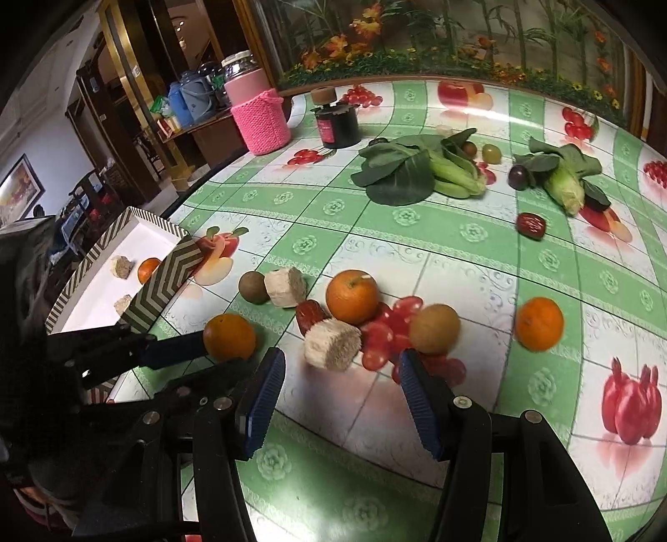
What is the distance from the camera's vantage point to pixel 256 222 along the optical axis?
247 mm

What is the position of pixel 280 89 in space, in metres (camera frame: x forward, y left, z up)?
(1.033, 0.318, 1.046)

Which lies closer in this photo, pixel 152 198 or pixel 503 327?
pixel 503 327

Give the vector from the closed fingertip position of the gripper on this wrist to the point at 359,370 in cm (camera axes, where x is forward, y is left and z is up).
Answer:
(0.9, -0.9, -1.0)

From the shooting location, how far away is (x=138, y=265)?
0.817ft

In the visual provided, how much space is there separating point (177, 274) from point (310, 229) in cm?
13.4

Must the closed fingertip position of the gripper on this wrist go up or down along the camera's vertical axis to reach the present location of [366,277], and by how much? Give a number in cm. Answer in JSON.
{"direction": "up", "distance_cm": 4.2}

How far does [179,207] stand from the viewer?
0.330 m

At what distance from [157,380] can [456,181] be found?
30.1 cm

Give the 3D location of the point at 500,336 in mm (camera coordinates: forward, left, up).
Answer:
(128, -95, -29)

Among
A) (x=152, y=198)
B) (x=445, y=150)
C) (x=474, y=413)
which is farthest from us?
(x=152, y=198)

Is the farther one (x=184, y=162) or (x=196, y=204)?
(x=184, y=162)

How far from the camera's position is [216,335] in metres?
0.137

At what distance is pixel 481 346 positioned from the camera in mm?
129

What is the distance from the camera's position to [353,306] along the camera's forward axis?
138 millimetres

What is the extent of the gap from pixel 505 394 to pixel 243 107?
17.64 inches

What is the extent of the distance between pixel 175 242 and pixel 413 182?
10.40 inches

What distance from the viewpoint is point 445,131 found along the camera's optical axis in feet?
0.932

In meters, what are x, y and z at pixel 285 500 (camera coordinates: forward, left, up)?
(0.099, 0.029, -0.114)

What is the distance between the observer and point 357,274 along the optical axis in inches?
5.60

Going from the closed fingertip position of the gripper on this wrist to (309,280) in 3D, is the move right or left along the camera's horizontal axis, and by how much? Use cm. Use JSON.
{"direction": "left", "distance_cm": 2.4}

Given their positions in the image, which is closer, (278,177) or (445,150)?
(445,150)

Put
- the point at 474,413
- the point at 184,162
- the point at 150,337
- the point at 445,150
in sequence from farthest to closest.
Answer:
1. the point at 184,162
2. the point at 445,150
3. the point at 150,337
4. the point at 474,413

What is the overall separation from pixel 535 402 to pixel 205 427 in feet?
0.508

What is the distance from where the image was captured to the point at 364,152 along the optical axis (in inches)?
9.59

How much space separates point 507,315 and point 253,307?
175mm

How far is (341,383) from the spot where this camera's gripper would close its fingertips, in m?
0.018
